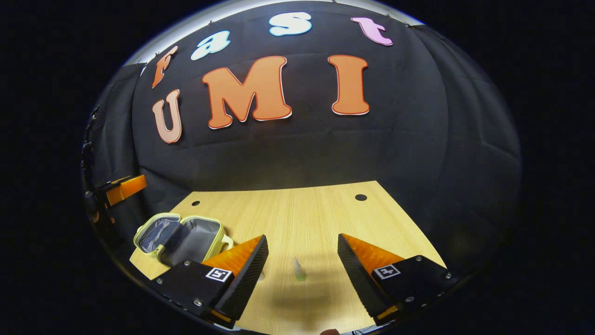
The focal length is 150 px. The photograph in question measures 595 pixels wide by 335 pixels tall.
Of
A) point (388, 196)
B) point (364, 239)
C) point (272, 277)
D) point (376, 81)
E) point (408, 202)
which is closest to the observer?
point (272, 277)

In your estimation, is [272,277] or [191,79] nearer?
[272,277]

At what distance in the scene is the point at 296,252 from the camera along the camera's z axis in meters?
0.377

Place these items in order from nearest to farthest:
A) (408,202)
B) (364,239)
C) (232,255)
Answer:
1. (232,255)
2. (364,239)
3. (408,202)

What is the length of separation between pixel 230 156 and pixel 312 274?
0.623 metres

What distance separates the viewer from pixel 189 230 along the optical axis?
43.3 centimetres

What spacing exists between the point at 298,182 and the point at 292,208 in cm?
17.5

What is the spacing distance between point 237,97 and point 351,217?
2.221ft

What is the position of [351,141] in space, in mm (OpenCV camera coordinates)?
(230, -149, 598)

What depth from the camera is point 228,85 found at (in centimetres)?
45.6

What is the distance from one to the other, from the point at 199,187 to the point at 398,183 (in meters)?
1.141

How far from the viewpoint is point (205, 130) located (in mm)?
562

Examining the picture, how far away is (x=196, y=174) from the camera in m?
0.695

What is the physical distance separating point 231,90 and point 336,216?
27.05 inches

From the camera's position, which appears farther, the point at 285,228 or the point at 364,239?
the point at 285,228

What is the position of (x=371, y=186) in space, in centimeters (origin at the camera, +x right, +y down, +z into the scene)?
(35.8, 8.0, 66.4)

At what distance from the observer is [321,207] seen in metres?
0.570

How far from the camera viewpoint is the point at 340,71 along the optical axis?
433 mm

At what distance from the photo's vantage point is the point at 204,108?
0.505 metres

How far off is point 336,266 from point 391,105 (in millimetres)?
707

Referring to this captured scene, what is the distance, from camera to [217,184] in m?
0.732

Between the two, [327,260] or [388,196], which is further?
[388,196]

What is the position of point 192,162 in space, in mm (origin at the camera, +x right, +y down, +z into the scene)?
(-563, -56, 651)
